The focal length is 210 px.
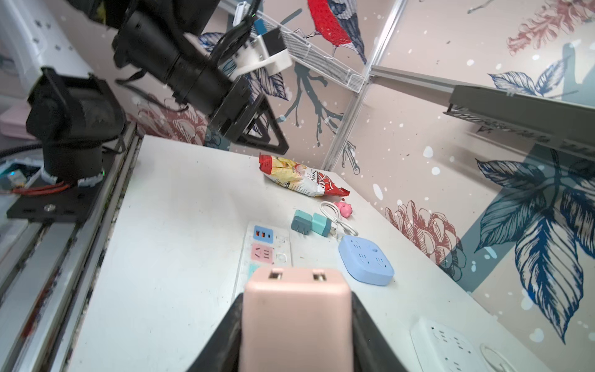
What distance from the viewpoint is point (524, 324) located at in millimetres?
461

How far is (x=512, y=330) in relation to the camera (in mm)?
473

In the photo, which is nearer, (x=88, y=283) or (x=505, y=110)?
(x=88, y=283)

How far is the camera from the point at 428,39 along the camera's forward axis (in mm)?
684

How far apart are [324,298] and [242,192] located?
1.495 feet

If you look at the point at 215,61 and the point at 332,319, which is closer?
the point at 332,319

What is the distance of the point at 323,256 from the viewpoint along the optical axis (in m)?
0.42

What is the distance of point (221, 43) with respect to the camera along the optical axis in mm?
248

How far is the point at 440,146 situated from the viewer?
0.63m

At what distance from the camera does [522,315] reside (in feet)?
1.53

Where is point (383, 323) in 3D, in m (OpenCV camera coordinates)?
(0.138, 0.207, 0.343)

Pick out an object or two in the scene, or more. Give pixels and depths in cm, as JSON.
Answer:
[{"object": "pink plug", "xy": [296, 319], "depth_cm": 7.4}, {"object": "white power strip", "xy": [267, 245], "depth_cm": 34.2}]

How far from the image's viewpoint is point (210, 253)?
325mm

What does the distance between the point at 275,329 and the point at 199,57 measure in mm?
269

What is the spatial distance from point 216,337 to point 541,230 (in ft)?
2.23

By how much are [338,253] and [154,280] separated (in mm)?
328

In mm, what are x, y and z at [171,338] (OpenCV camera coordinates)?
(-131, 148, 219)

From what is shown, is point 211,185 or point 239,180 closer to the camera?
point 211,185
